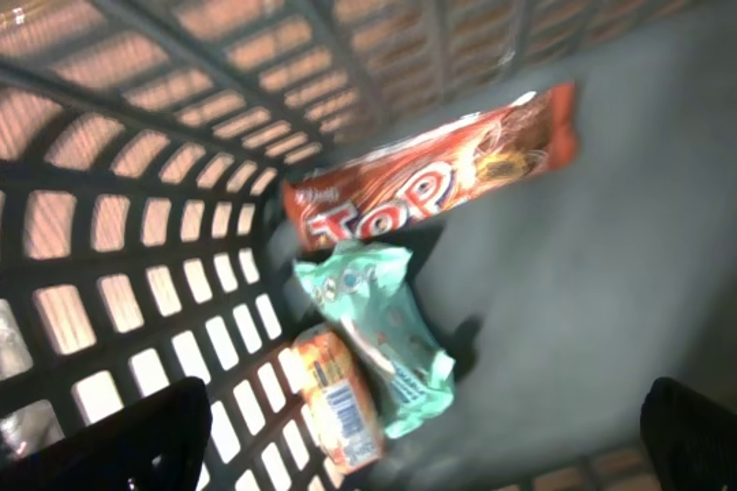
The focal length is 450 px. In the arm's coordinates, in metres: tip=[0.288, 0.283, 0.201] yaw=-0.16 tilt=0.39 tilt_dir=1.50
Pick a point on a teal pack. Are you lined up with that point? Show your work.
Teal pack: at (356, 288)
Spot straight below the gripper: (433, 279)
Gap right in the picture ≈ -0.041 m
Gap up in the picture ≈ -0.001 m
Picture right, in the arm's axes = (cos(yaw), sin(yaw)) = (cos(-0.16), sin(-0.16)) = (0.987, -0.159)
Picture up, in the arm's axes = (-sin(yaw), cos(yaw)) = (0.159, 0.987)
Move = gap right × picture right + gap up × picture up = -0.041 × (0.987, -0.159) + (-0.001) × (0.159, 0.987) = (-0.041, 0.006) m
Target = tip + move = (0.288, 0.283) + (-0.041, 0.006) = (0.247, 0.289) m
Distance to move = √((-0.041)² + 0.006²) = 0.041 m
Lined up (within 0.02 m)? 0.041 ≥ 0.02, so no
